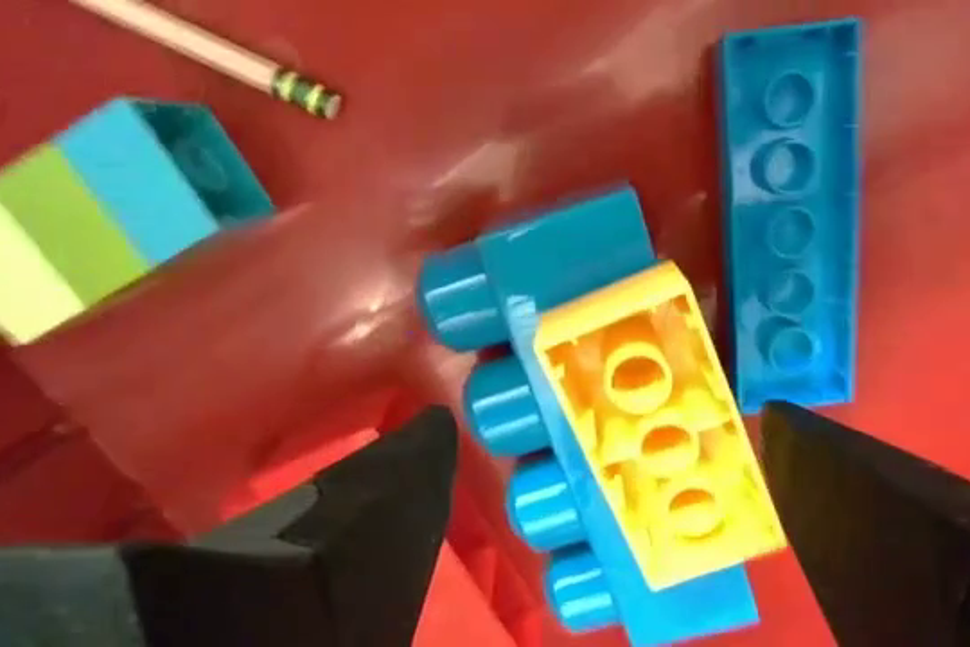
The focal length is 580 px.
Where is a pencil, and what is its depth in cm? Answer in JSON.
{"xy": [218, 44], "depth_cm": 13.9}
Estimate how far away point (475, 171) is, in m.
0.15
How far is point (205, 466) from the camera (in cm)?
18.0
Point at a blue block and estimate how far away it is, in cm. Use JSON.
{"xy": [503, 405], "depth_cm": 13.2}
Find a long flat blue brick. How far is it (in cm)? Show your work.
Location: (793, 214)
Edges: (726, 217), (857, 217)
Size in pixels = 857 − 726 = 131 px
Physical size ≈ 3.3 cm
Depth = focal length × physical size / size in pixels = 580 × 3.3 / 131 = 14.6 cm
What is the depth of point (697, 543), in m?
0.12
